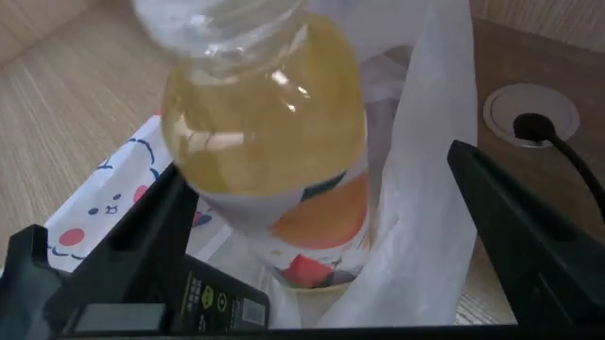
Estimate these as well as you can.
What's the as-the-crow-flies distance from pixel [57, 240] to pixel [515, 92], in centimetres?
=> 34.5 cm
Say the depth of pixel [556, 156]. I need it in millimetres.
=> 221 mm
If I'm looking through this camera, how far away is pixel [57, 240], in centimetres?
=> 16.6 cm
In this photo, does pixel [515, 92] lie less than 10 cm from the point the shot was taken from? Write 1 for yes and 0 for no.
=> 0
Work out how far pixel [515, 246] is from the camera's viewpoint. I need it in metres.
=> 0.081 m
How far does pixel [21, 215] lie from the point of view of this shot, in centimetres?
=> 29.3 cm
